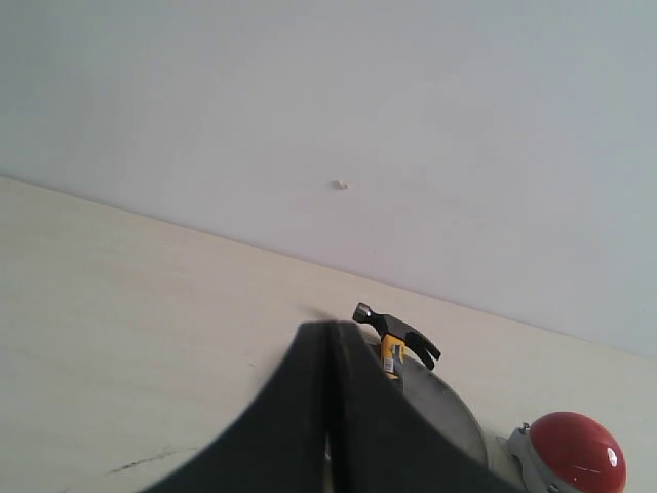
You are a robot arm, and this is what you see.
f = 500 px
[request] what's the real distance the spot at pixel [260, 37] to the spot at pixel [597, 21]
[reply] 39.2 centimetres.
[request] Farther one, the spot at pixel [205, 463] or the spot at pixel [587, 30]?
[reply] The spot at pixel [587, 30].
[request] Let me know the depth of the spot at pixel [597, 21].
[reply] 59.4 centimetres.
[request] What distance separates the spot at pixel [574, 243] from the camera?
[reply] 74.5 centimetres.
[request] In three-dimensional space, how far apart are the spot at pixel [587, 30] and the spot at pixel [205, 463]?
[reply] 67.4 centimetres.
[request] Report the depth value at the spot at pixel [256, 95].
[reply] 60.4 centimetres.
